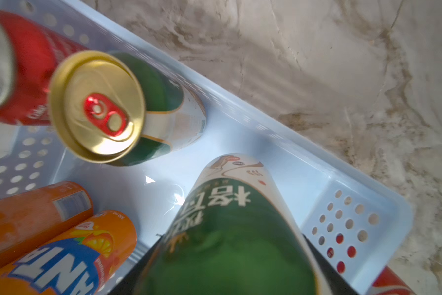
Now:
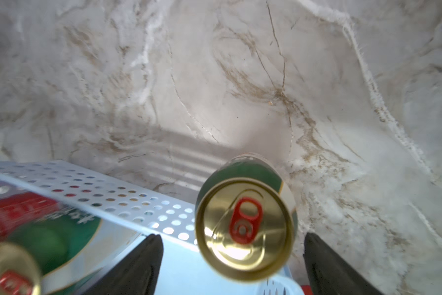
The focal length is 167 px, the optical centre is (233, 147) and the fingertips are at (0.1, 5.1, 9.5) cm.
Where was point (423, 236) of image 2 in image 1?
out of view
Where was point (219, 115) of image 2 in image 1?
[312, 40]
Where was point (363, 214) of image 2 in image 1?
[424, 182]
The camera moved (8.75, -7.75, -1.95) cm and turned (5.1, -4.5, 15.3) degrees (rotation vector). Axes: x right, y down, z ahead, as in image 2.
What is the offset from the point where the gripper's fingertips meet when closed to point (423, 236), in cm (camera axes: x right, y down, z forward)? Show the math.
Match in image 1: out of view, so can't triangulate
Depth by eye: about 18.0 cm
Right of the camera: about 20.7 cm
Down from the camera: about 9.0 cm
From the fingertips = (right, down, depth) - fingertips = (20.7, 9.0, 18.0) - (0.1, 5.1, 9.5) = (20.6, 3.9, 8.5) cm
Between the fingers? no
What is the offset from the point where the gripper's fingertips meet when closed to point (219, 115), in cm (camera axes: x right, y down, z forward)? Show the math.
Match in image 1: (312, 40)
Lens distortion: small
With the camera's turn undone = (312, 40) rotated by (-5.1, 4.5, -15.3) degrees = (295, 39)
Parallax in x = 295 - 219 = 76 px
Pixels from centre = 295 - 233 = 62 px
Depth = (focal length * move right - pixels from centre * move ahead) / parallax = (167 * 8.75 - 62 * (-1.95)) / 76 = (1461.25 - (-120.9)) / 76 = 1582.15 / 76 = 20.8 cm
Right of the camera: about -1.7 cm
Down from the camera: about -3.7 cm
From the fingertips = (right, down, depth) - fingertips = (-1.7, -3.7, 20.8) - (0.1, 5.1, 9.5) = (-1.8, -8.8, 11.3) cm
Between the fingers? no
